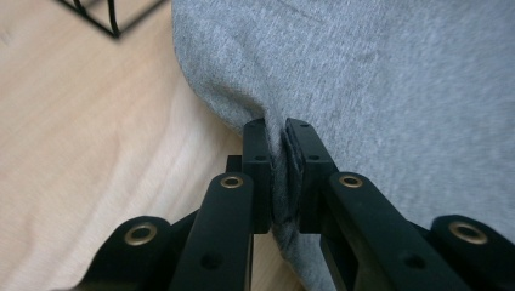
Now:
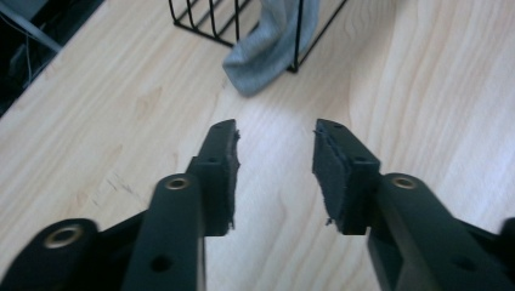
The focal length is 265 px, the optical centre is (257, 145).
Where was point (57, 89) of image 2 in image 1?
out of view
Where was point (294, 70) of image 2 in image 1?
[114, 35]
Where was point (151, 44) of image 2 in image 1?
out of view
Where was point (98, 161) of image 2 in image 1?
out of view
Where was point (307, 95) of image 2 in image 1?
[123, 74]
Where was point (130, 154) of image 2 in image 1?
out of view
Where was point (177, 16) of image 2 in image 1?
out of view
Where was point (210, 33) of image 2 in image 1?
out of view
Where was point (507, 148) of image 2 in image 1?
hidden
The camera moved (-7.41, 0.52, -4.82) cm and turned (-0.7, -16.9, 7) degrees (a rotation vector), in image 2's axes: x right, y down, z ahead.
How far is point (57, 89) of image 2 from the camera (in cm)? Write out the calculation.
In image 1: out of view, so can't triangulate
Depth ≈ 30.6 cm
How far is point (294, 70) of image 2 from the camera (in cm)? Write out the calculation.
In image 1: (114, 35)
Lens distortion: small
With the camera's turn undone = (114, 35) rotated by (0.7, 16.9, -7) degrees = (192, 55)
Parallax in x = 192 − 294 = -102 px
Pixels from centre = 192 − 257 = -65 px
Depth = (focal length × move right − pixels from centre × move ahead) ÷ parallax = (265 × (-7.41) − (-65) × (-4.82)) ÷ (-102) = (-1963.65 − 313.3) ÷ (-102) = -2276.95 ÷ (-102) = 22.3 cm
